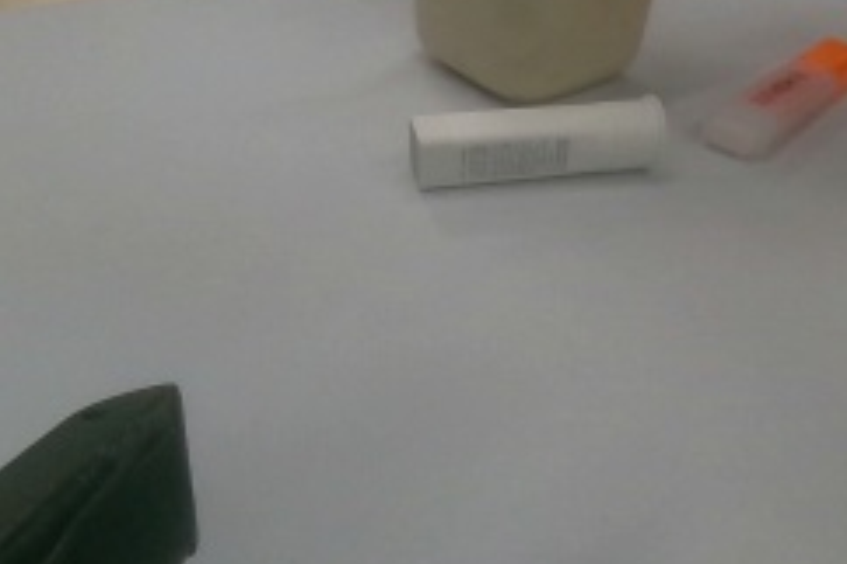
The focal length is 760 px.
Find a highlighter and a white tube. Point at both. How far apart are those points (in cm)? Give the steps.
Highlighter: pixel (796, 92), depth ~ 30.8 cm
White tube: pixel (519, 145), depth ~ 25.8 cm
Offset in the image plane ~ 12.3 cm
Depth offset = 30.8 - 25.8 = 5.0 cm
Distance = sqrt(offset in the image plane**2 + depth offset**2) = sqrt(12.3**2 + 5.0**2) = 13.3 cm
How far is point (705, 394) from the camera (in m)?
0.202
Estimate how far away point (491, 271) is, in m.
0.234
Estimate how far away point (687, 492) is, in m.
0.180
